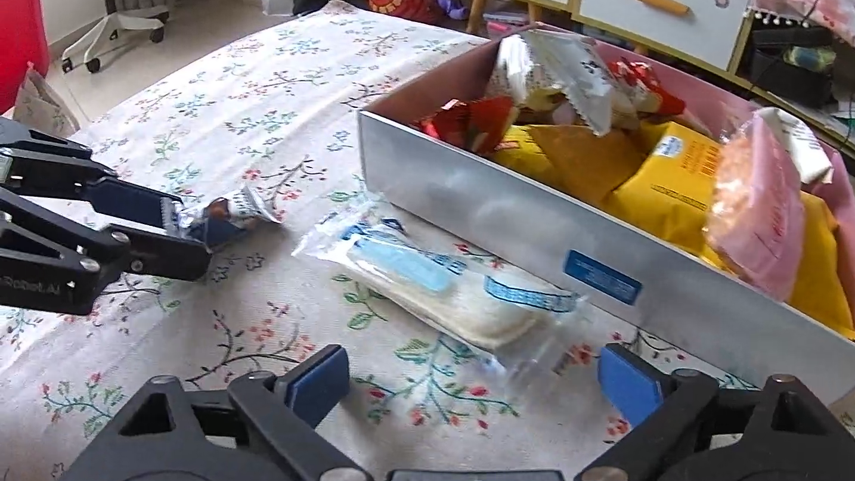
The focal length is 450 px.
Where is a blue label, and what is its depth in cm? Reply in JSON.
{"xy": [588, 270], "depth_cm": 16.7}
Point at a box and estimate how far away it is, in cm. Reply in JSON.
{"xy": [634, 275], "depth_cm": 15.6}
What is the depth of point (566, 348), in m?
0.158
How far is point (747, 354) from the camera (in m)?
0.147
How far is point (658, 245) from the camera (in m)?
0.144
